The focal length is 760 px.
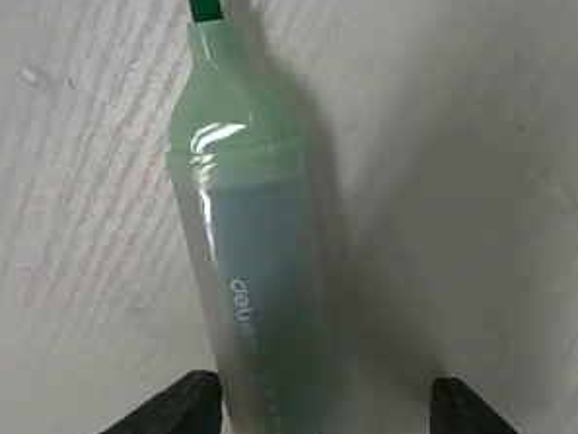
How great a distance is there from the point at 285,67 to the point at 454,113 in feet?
0.10

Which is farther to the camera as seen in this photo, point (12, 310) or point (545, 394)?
point (12, 310)

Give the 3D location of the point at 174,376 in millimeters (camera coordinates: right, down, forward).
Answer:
(-24, 33, 156)

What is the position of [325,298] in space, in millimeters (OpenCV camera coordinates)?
(7, 15, 141)

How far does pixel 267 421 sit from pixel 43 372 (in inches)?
2.05

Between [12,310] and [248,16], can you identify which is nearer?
[248,16]

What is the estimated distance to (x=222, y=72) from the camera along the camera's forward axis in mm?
130

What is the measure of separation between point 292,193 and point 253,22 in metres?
0.03

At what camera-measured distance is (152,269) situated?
150 mm

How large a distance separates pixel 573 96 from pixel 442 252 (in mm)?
34

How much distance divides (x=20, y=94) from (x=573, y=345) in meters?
0.11

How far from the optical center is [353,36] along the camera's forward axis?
12.7 cm

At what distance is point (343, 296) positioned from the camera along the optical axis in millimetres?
142

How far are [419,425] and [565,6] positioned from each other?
0.266ft

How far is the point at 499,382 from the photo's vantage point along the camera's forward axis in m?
0.14

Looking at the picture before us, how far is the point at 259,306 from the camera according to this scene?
0.446 ft

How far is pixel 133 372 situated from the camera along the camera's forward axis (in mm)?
159

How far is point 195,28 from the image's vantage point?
0.13m

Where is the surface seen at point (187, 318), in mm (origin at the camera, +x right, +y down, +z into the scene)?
(-20, 20, 151)

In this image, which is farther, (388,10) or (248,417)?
(248,417)

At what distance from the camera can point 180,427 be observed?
0.380ft
